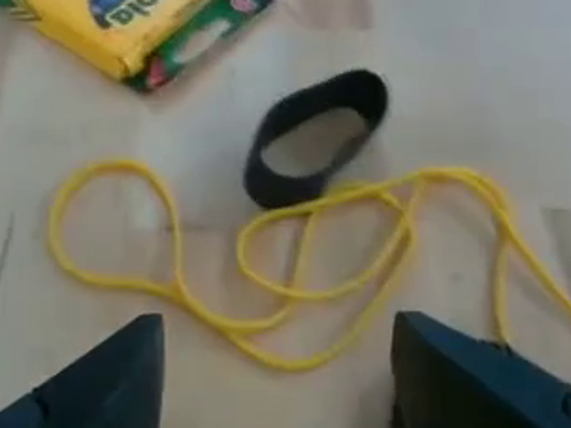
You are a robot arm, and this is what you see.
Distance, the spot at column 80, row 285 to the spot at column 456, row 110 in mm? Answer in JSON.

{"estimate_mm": 143}

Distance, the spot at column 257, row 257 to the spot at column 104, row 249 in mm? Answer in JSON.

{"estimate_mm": 44}

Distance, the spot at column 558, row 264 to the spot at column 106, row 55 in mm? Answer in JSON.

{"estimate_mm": 161}

